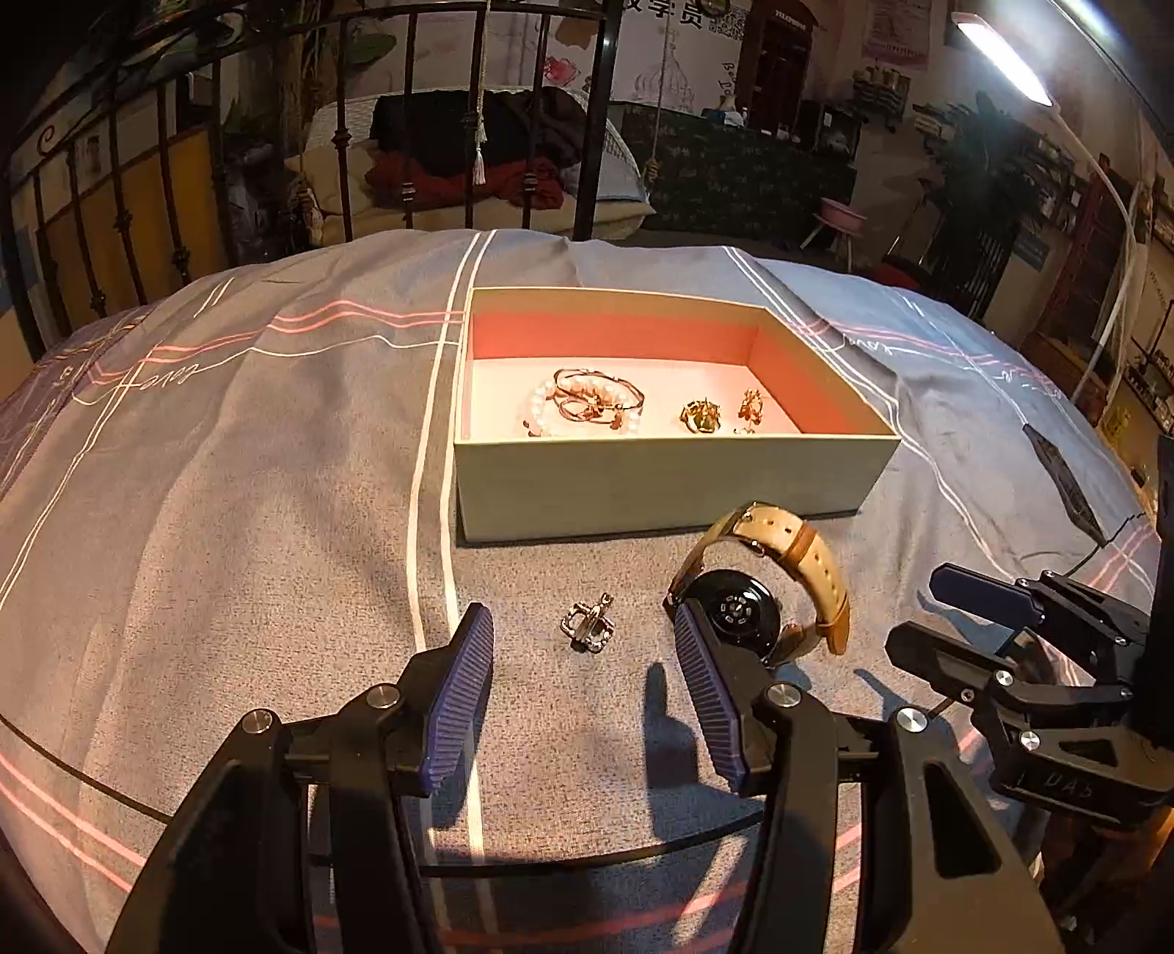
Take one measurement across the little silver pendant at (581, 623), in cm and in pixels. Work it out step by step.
True size ≈ 1.8 cm
Edge pixels: (560, 624), (612, 623)
Size in the image = √((612 - 560)² + (624 - 623)²) = 52 px
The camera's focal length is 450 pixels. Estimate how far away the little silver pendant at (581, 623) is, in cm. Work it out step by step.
Depth = focal length × true size / size in the image = 450 × 1.8 / 52 = 15.6 cm
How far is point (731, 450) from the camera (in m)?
0.160
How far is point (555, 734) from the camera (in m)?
0.123
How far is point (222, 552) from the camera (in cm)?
14.4
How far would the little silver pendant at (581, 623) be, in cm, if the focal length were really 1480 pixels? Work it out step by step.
Depth = focal length × true size / size in the image = 1480 × 1.8 / 52 = 51.2 cm
